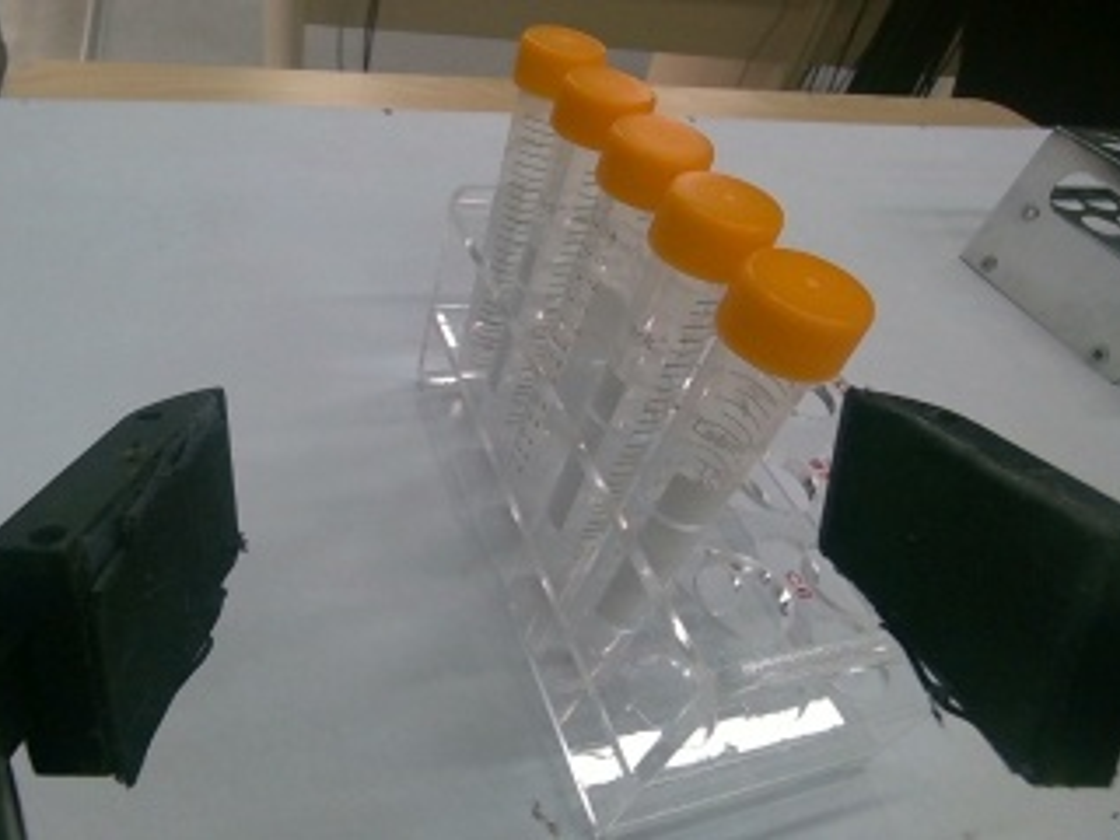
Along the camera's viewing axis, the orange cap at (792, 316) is 10.9 cm out.
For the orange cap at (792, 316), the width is 1.9 cm.
